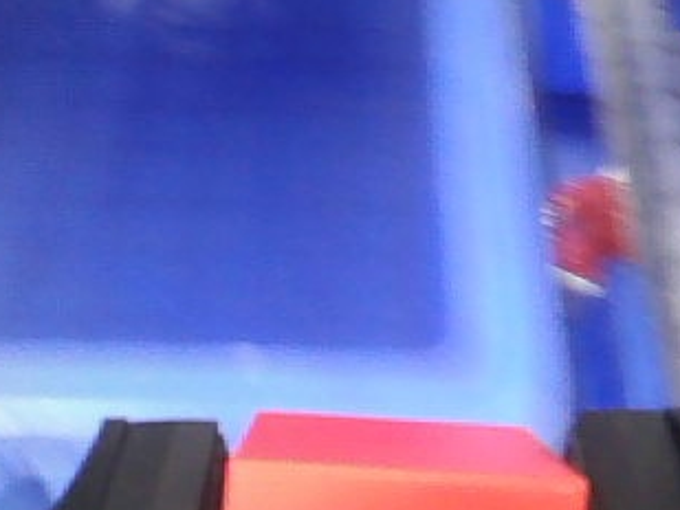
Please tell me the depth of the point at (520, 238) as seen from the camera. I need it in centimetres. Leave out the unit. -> 26.0
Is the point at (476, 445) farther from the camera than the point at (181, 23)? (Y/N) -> N
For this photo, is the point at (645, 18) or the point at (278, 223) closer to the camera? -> point at (278, 223)
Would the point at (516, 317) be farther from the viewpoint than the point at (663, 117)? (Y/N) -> N
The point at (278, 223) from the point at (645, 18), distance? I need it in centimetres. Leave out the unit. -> 26.5
